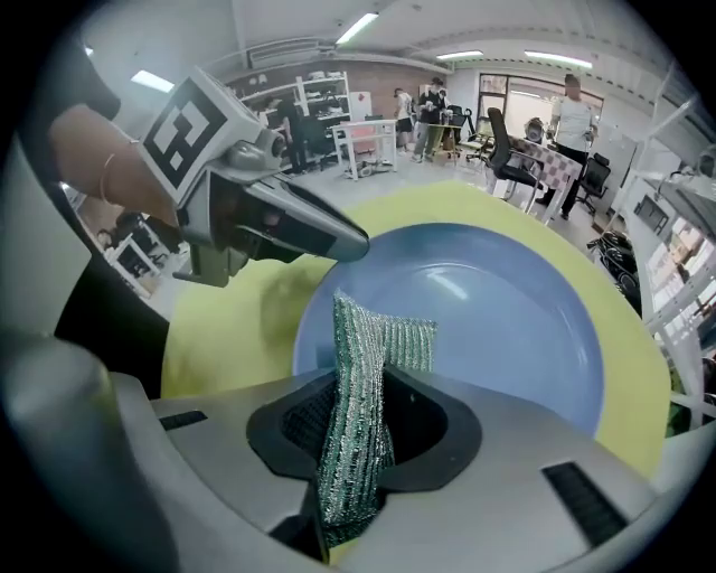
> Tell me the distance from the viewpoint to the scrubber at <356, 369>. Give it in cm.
10 cm
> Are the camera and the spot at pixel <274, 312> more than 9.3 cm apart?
yes
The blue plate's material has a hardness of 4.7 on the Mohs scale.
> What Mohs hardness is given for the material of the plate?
4.7 on the Mohs scale
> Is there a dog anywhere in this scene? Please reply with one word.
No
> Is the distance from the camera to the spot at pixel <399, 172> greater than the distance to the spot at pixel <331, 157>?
no
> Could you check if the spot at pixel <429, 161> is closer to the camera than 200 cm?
no
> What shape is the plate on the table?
The plate is round.
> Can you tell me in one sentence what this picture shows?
A fisheye view shows a gripper holding a shiny green and silver striped pad by a blue plate on a yellow-green table, with another gripper nearby and people in a workshop-like room behind.
